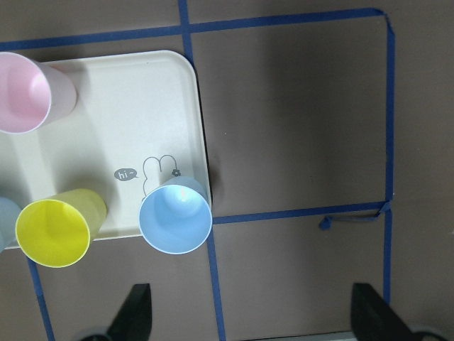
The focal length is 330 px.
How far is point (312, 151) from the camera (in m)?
0.359
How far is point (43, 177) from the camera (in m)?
0.361
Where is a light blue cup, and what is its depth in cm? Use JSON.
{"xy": [175, 219], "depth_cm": 36.5}
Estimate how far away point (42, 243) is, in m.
0.310
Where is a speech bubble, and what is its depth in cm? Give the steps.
Location: (125, 174)
Edges: (114, 174), (136, 174)
Span in the image = 136 - 114 = 22 px
Actual span: about 2.4 cm
Distance = focal length * actual span / span in the image = 330 * 2.4 / 22 = 36.0 cm
